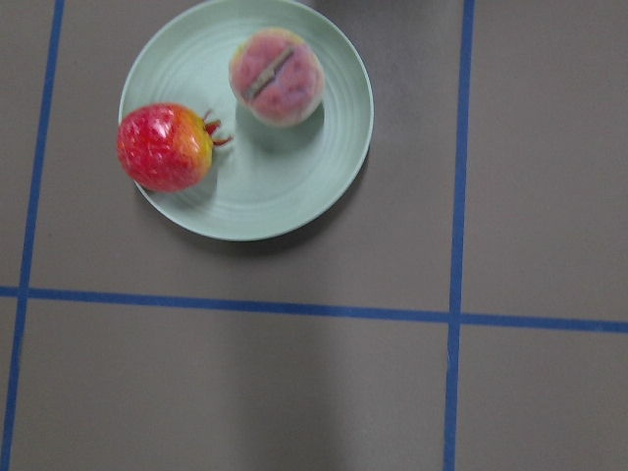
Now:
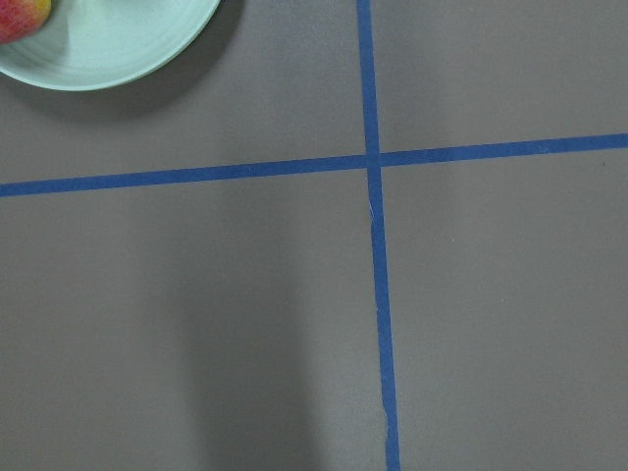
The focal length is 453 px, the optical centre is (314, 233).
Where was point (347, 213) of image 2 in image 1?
[428, 359]
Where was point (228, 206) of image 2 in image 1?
[329, 340]
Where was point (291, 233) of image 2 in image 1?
[379, 369]
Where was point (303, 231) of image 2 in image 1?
[389, 369]
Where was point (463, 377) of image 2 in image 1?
out of view
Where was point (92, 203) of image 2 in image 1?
[216, 322]
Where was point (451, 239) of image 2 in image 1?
[512, 392]
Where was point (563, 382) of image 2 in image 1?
out of view
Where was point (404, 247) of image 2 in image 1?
[472, 394]
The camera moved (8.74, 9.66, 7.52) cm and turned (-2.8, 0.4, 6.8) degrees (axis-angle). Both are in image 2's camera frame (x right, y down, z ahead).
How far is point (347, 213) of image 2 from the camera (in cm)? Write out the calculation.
Match in image 1: (428, 359)
Lens distortion: small
Without the rotation = (428, 359) rotated by (2.8, -0.4, -6.8) degrees = (436, 321)
Parallax in y = 321 - 213 = 108 px
Pixels from centre = 321 - 233 = 88 px
Depth = (focal length · move down - pixels from centre · move ahead) / parallax = (453 · 9.66 - 88 · 7.52) / 108 = (4375.98 - 661.76) / 108 = 3714.22 / 108 = 34.4 cm
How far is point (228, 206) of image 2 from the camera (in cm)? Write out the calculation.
Match in image 1: (329, 340)
Lens distortion: small
Without the rotation = (329, 340) rotated by (2.8, -0.4, -6.8) degrees = (337, 315)
Parallax in x = 337 - 228 = 109 px
Pixels from centre = 337 - 314 = 23 px
Depth = (focal length · move right - pixels from centre · move ahead) / parallax = (453 · 8.74 - 23 · 7.52) / 109 = (3959.22 - 172.96) / 109 = 3786.26 / 109 = 34.7 cm
